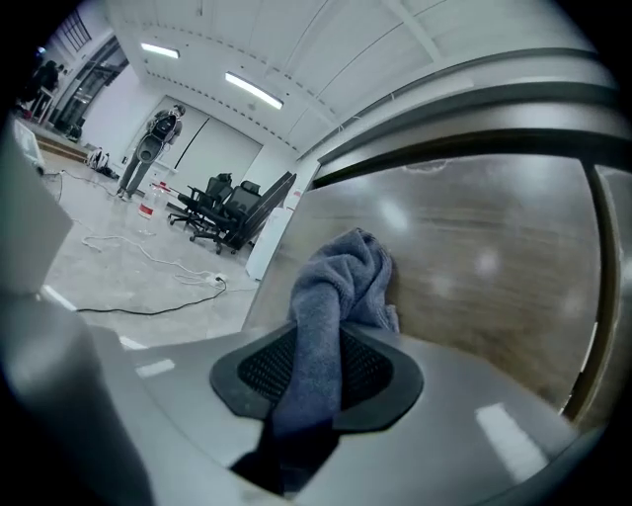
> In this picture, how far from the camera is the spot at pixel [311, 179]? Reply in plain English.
It's 30.4 cm away.
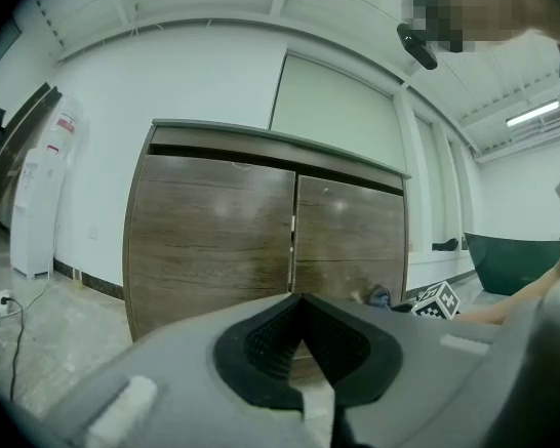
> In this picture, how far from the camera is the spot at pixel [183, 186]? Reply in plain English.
It's 29.8 cm away.
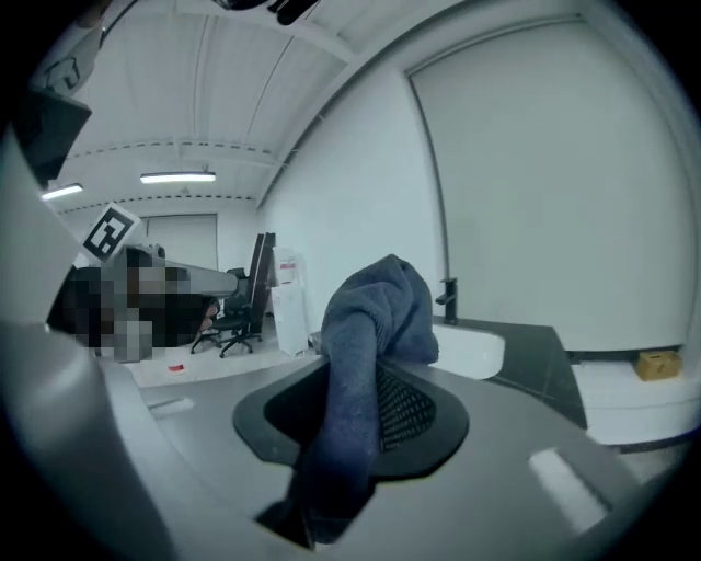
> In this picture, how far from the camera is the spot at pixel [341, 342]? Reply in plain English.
It's 8.8 cm away.
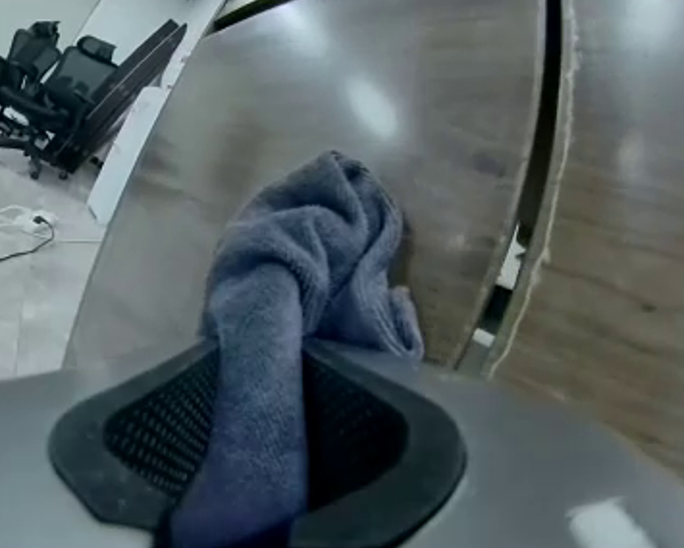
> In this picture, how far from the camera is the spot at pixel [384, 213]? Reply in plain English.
It's 11.2 cm away.
